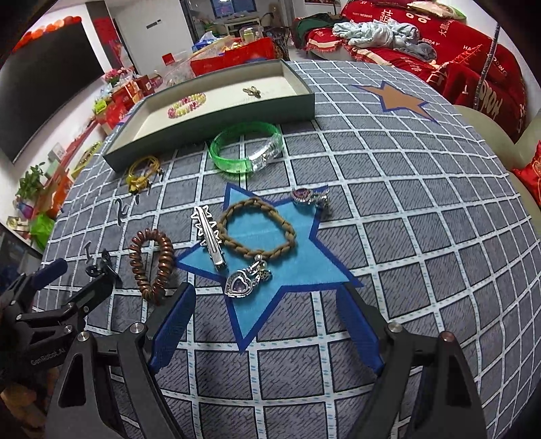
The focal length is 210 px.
- Is the camera closer to the surface at (106, 192) than to the surface at (393, 237)? Answer yes or no.
- No.
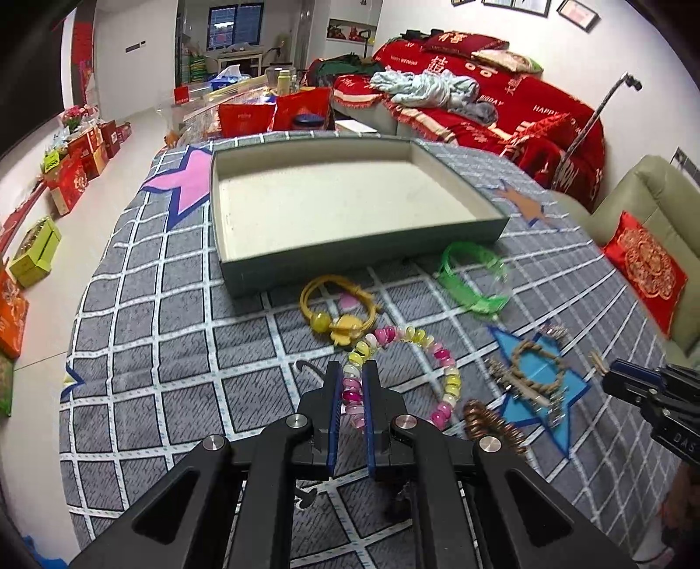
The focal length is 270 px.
- Is the camera closer to the surface at (273, 398) than to the surface at (219, 151)? Answer yes or no.
- Yes.
